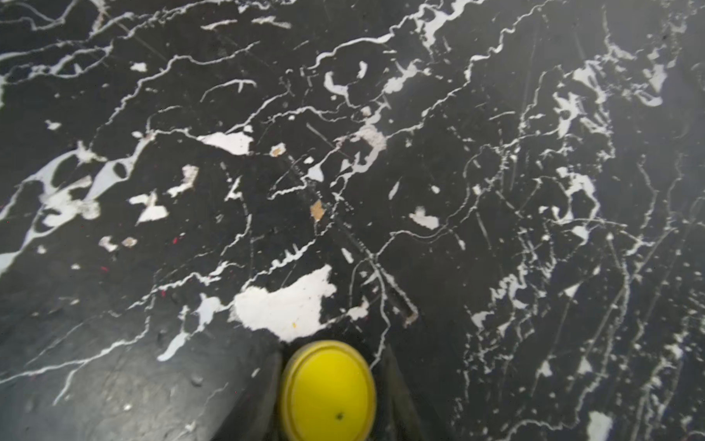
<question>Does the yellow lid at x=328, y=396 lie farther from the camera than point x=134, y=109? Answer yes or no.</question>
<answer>No</answer>
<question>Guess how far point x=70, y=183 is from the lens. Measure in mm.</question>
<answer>96 mm</answer>
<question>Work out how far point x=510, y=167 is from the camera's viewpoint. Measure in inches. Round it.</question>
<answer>6 in</answer>
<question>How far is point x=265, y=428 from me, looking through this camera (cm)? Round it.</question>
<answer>8 cm</answer>
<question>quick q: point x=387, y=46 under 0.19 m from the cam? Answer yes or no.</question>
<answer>Yes</answer>
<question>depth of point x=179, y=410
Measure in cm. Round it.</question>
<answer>9 cm</answer>
